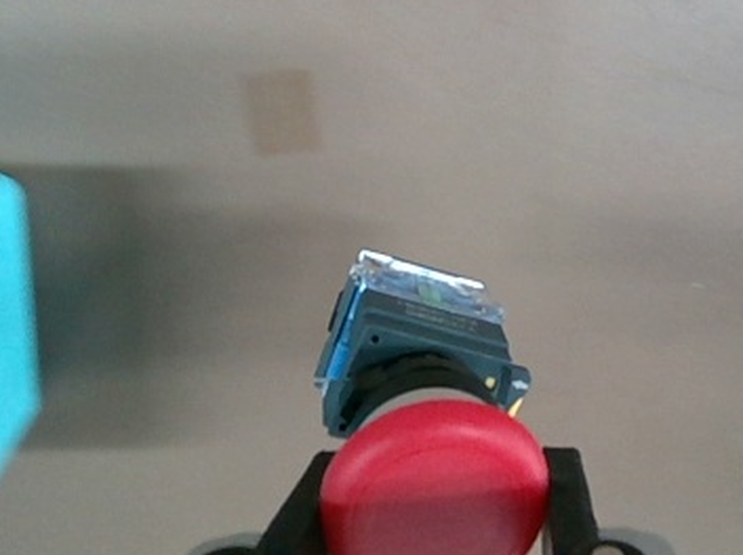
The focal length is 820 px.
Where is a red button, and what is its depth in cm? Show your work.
Pixel: (436, 488)
Edges: (323, 502), (546, 502)
Apparent size = 546 - 323 = 223 px
Real size ≈ 3.6 cm
Depth = focal length · real size / apparent size = 820 · 3.6 / 223 = 13.2 cm
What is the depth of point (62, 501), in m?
0.31
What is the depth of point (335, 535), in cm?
13.2
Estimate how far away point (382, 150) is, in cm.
29.9
